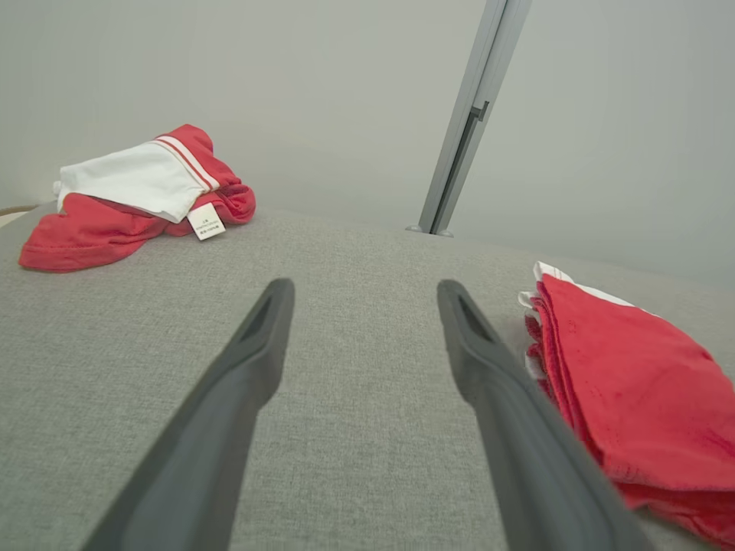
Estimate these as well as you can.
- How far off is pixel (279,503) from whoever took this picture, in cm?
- 18.5 cm
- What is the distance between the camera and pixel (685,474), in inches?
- 7.3 in
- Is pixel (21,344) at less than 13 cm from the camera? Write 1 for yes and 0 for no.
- 0
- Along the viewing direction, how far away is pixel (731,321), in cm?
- 42.9 cm
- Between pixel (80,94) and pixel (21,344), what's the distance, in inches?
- 24.1 in
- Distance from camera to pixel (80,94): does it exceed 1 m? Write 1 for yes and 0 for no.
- 0
